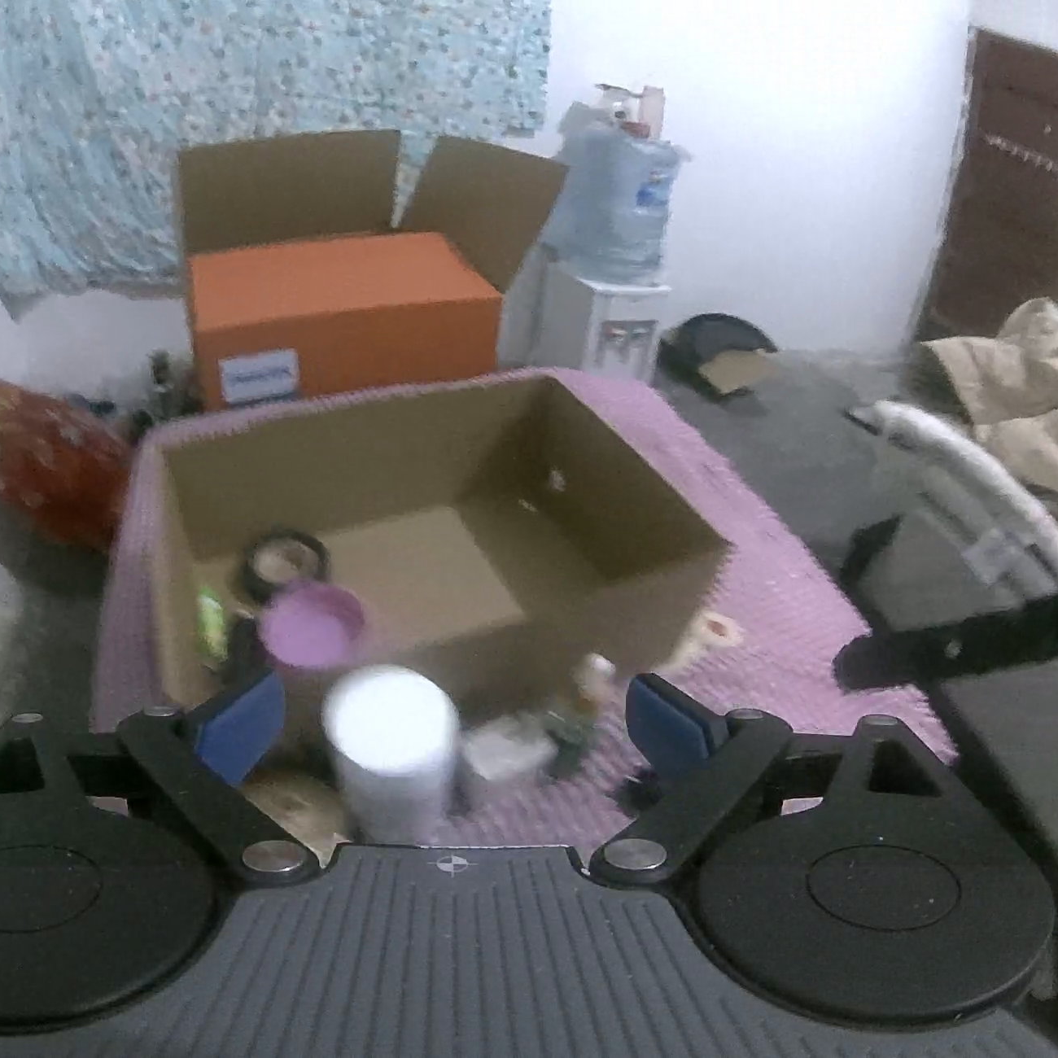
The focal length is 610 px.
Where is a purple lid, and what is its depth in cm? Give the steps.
Pixel: (313, 629)
Edge pixels: (259, 626), (365, 626)
Size in pixels = 365 - 259 = 106 px
Real size: about 7.0 cm
Distance = focal length * real size / size in pixels = 610 * 7.0 / 106 = 40.3 cm
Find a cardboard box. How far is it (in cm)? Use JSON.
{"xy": [617, 522], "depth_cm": 42.7}
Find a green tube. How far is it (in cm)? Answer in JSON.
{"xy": [212, 623], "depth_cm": 38.0}
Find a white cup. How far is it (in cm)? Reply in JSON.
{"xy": [393, 754], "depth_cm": 23.0}
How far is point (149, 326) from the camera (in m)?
1.275
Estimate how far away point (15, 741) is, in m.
0.071
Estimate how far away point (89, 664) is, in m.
0.897
